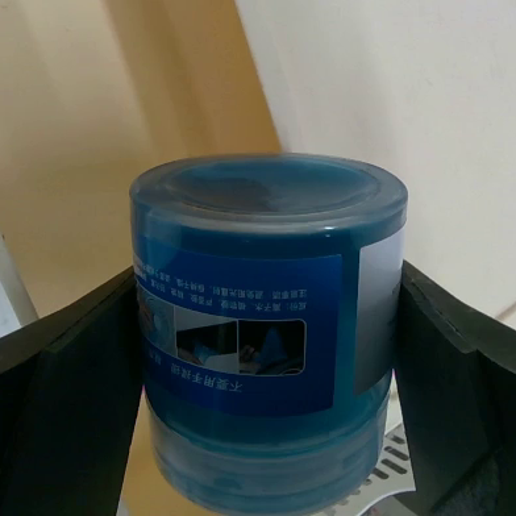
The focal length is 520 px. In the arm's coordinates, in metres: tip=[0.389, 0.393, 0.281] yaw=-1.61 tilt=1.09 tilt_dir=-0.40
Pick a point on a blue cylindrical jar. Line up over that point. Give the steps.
Blue cylindrical jar: at (267, 256)
Where the gripper would land: (256, 270)
Gap right in the picture ≈ -0.029 m, after correcting for the viewing angle (in raw pixels, the point is right of the landing spot)
Gap up in the picture ≈ 0.005 m
Picture right, in the arm's axes = (cos(yaw), sin(yaw)) = (cos(-1.61), sin(-1.61)) = (-0.039, -0.999)
Picture up, in the arm's axes = (-sin(yaw), cos(yaw)) = (0.999, -0.039)
Move = gap right * picture right + gap up * picture up = -0.029 * (-0.039, -0.999) + 0.005 * (0.999, -0.039) = (0.006, 0.029) m
Goal = tip + move = (0.389, 0.393) + (0.006, 0.029) = (0.395, 0.422) m
Distance to move = sqrt(0.006^2 + 0.029^2) = 0.030 m
Lined up already (within 0.02 m)? 0.030 >= 0.02, so no
